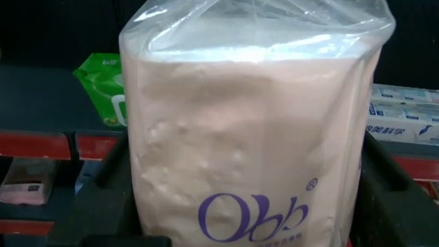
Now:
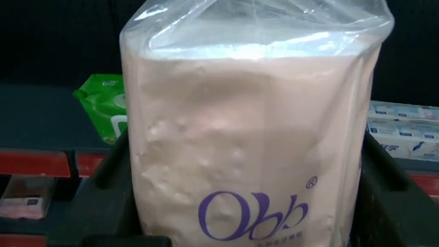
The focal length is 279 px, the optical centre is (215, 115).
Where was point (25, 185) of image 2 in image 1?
[26, 171]
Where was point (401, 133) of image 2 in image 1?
[407, 116]
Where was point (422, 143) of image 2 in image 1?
[429, 127]
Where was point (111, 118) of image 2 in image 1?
[112, 98]
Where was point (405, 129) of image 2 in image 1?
[412, 113]
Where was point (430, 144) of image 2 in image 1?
[437, 127]
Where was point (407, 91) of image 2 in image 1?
[413, 77]
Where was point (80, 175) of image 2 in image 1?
[81, 157]
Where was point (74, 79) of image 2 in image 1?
[74, 62]
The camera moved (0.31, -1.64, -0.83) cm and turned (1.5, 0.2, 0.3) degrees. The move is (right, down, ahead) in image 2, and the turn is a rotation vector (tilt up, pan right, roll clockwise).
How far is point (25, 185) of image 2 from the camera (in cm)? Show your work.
In image 1: (26, 171)
Lens distortion: small
Without the rotation = (26, 171) rotated by (-1.5, -0.2, -0.3) degrees = (24, 180)
Shift in y = 180 − 185 = -5 px, too small to triangulate
Depth ≈ 76.7 cm
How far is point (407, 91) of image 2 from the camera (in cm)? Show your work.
In image 1: (413, 77)
Lens distortion: small
Without the rotation = (413, 77) rotated by (-1.5, -0.2, -0.3) degrees = (411, 83)
Shift in y = 83 − 91 = -8 px, too small to triangulate
Depth ≈ 66.3 cm
